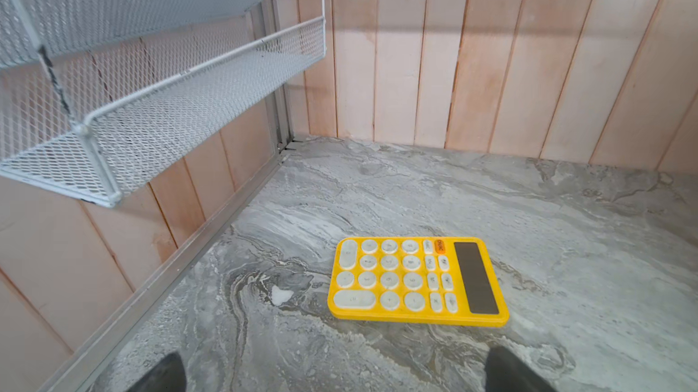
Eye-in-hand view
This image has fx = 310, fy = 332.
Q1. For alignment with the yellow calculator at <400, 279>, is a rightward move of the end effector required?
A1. yes

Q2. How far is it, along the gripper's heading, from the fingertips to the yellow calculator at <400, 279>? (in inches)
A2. 5.4 in

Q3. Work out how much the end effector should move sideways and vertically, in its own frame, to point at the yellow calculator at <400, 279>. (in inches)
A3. right 2.1 in / down 3.7 in

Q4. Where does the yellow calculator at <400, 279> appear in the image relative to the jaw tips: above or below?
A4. above

